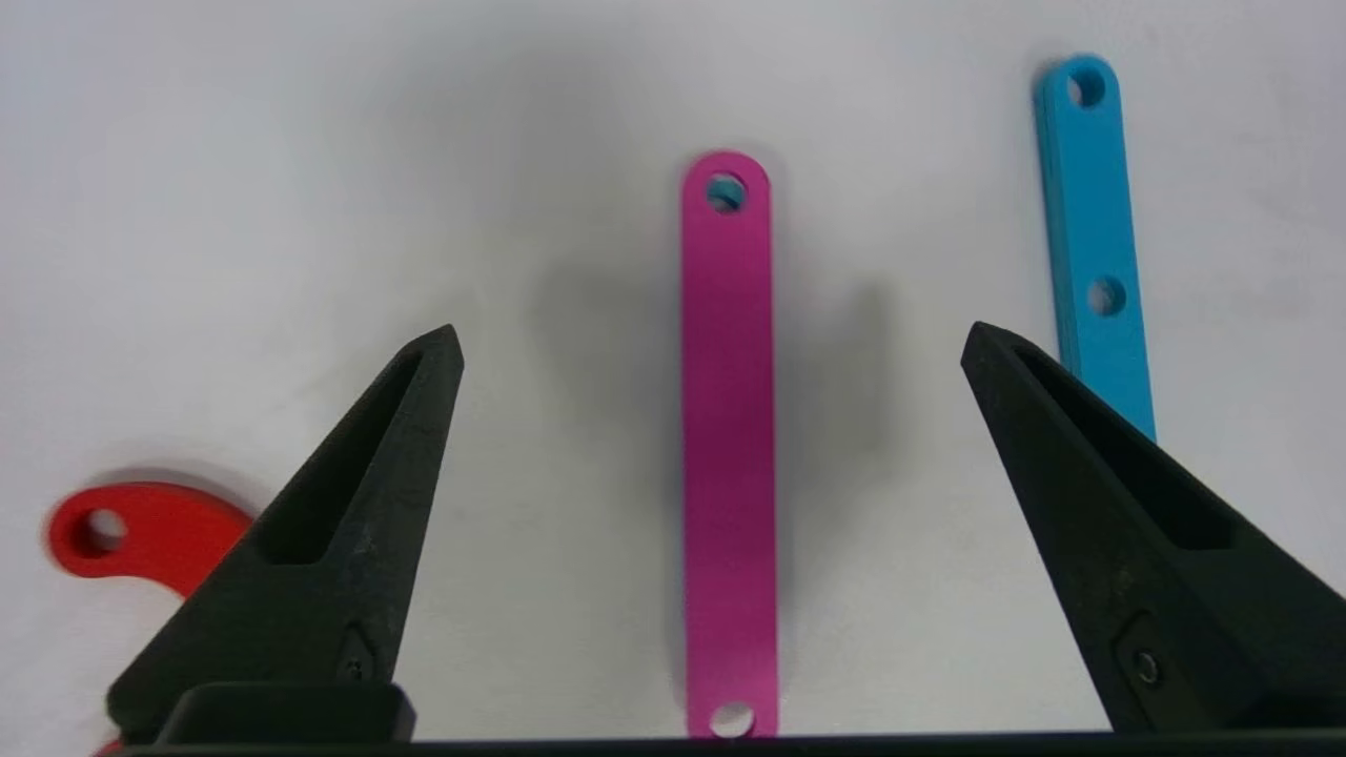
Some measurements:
Physically, the pink strip at 727,238 is about 119 mm in length.
The estimated width of the pink strip at 727,238 is 20 mm.
distance from the blue strip at 1081,150 to the pink strip at 727,238 is roughly 92 mm
